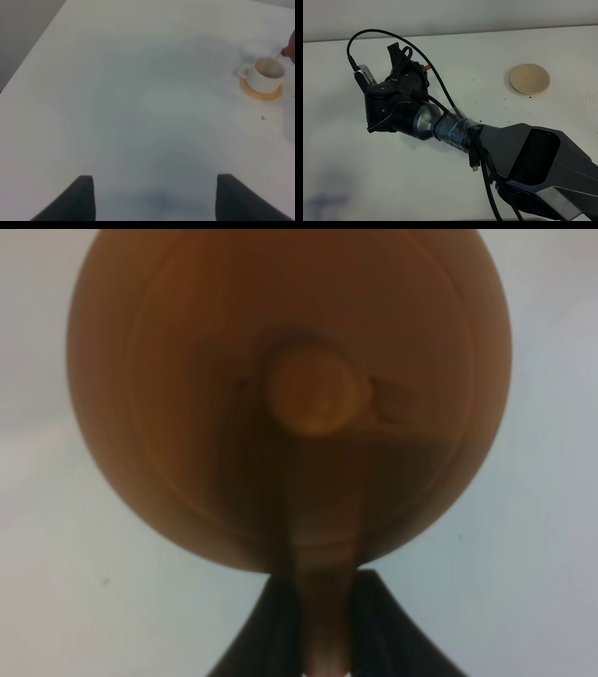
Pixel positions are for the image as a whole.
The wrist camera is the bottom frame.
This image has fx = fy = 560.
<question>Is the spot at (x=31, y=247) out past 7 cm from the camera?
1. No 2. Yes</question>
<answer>2. Yes</answer>
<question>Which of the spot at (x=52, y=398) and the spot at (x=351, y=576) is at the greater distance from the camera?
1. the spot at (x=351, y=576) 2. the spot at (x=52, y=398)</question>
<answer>2. the spot at (x=52, y=398)</answer>
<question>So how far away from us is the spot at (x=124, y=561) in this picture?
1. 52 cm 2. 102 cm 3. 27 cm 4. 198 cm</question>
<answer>3. 27 cm</answer>
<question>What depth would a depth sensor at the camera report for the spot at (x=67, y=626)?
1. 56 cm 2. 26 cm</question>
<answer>2. 26 cm</answer>
